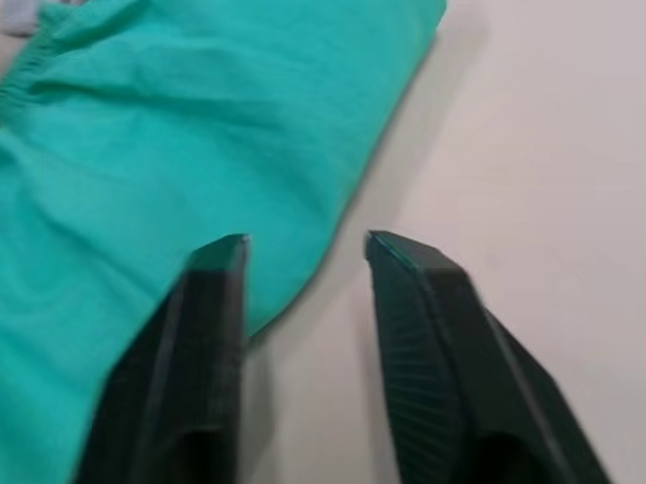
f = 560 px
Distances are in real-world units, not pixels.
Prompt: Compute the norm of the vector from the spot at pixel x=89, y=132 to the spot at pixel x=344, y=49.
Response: 8.1 centimetres

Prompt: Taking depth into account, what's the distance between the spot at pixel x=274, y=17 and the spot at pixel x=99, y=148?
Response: 6.4 centimetres

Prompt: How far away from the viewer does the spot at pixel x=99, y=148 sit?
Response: 16.1 centimetres

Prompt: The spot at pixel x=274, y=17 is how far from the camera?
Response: 15.4 centimetres

